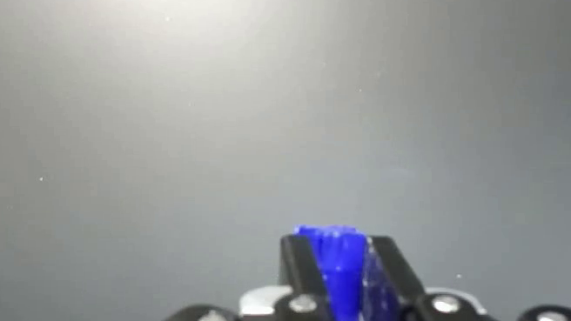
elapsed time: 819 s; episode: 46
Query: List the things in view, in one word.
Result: gripper
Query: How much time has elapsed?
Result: 819 s
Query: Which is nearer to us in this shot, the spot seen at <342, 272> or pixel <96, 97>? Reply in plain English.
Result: The spot seen at <342, 272> is nearer.
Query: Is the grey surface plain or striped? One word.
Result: plain
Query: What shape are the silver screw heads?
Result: round
